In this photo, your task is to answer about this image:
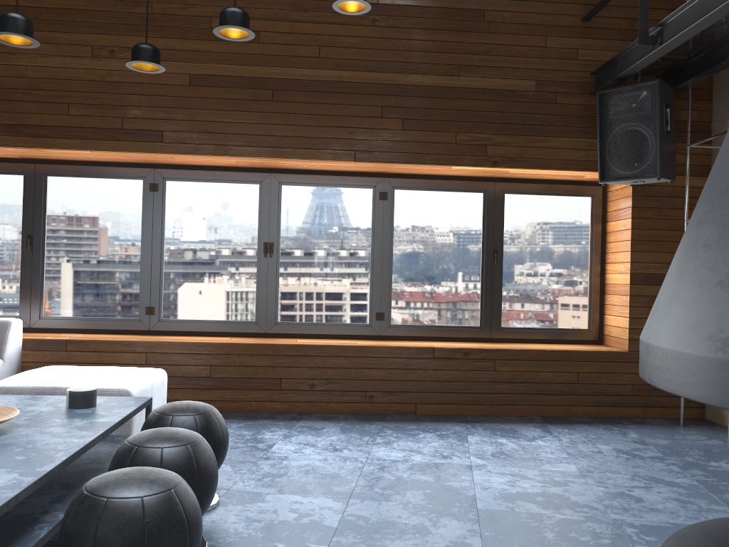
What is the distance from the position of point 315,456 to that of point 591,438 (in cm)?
195

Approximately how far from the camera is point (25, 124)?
187 inches

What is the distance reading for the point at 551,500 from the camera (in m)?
3.07

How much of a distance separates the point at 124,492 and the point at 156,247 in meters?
3.74

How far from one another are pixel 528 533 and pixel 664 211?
3.37 meters

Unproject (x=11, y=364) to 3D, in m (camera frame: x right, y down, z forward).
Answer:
(-2.53, 0.66, 4.52)

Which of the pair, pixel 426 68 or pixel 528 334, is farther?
pixel 528 334

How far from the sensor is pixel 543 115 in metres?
5.02

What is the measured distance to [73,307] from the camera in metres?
5.21

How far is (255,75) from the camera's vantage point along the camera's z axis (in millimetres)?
4861

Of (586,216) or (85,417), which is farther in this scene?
(586,216)

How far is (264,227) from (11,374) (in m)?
2.17

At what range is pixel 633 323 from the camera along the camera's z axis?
199 inches

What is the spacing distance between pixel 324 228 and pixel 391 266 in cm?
66

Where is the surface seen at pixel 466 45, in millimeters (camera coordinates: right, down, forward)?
(806, -1784, 4981)

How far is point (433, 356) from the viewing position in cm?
494

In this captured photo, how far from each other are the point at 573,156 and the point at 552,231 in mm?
735

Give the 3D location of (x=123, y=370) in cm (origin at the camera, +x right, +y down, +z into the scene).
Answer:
(-147, 60, 386)

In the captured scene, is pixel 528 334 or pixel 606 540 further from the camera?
pixel 528 334

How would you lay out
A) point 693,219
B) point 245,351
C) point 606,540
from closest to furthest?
point 693,219 < point 606,540 < point 245,351

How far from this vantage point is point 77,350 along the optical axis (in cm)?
476

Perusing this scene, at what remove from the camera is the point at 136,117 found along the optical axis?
4.80 metres

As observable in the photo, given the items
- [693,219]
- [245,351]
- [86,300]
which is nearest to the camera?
[693,219]
